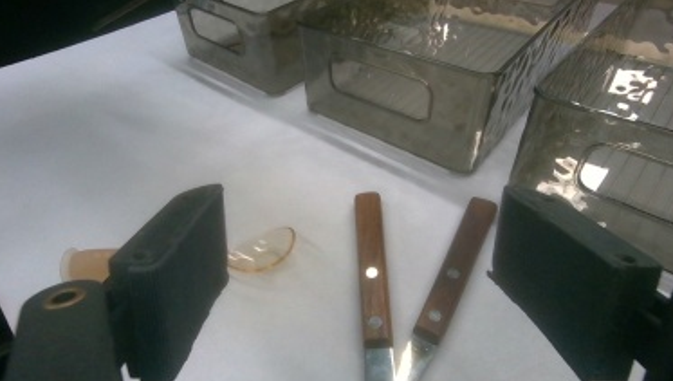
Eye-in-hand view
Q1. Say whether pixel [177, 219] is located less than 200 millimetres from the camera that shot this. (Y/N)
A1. Y

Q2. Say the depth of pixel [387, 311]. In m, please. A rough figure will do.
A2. roughly 0.19 metres

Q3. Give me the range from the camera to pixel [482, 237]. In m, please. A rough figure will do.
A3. roughly 0.22 metres

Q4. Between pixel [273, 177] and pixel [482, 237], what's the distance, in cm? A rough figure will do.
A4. roughly 14 centimetres

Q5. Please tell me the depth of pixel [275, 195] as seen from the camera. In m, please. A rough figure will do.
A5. roughly 0.26 metres

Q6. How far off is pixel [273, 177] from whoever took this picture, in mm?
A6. roughly 278 millimetres

